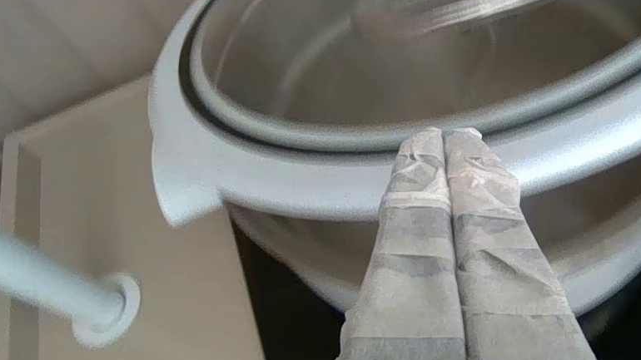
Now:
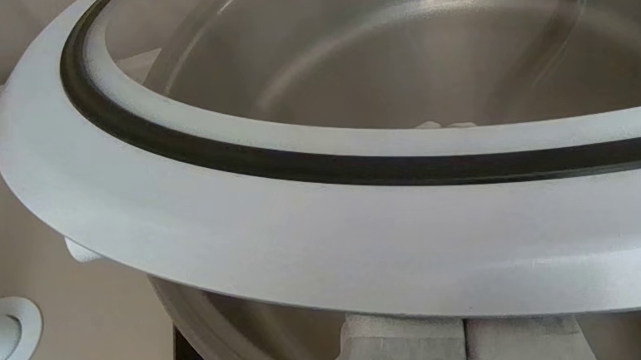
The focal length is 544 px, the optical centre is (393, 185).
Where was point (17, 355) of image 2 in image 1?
[125, 317]
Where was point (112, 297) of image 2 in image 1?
[189, 263]
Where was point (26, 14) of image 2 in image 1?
[74, 52]
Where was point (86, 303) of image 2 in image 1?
[170, 271]
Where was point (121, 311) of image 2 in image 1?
[198, 272]
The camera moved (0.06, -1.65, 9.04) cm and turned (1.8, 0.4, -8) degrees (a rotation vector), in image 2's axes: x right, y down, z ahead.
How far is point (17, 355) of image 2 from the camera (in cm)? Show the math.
Same point in image 1: (125, 317)
Lens distortion: small
Without the rotation = (125, 317) rotated by (-1.8, -0.4, 8) degrees = (101, 296)
Shift in x = 101 - 17 = 84 px
Pixels from centre = 101 - 393 = -292 px
Depth = (focal length * move right - pixels from centre * move ahead) / shift = (544 * 0.06 - (-292) * 9.04) / 84 = (32.64 - (-2639.68)) / 84 = 2672.32 / 84 = 31.8 cm
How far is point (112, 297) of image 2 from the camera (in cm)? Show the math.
Same point in image 1: (189, 263)
Lens distortion: small
Without the rotation = (189, 263) rotated by (-1.8, -0.4, 8) degrees = (174, 251)
Shift in x = 174 - 112 = 62 px
Pixels from centre = 174 - 393 = -219 px
Depth = (focal length * move right - pixels from centre * move ahead) / shift = (544 * 0.06 - (-219) * 9.04) / 62 = (32.64 - (-1979.76)) / 62 = 2012.4 / 62 = 32.5 cm
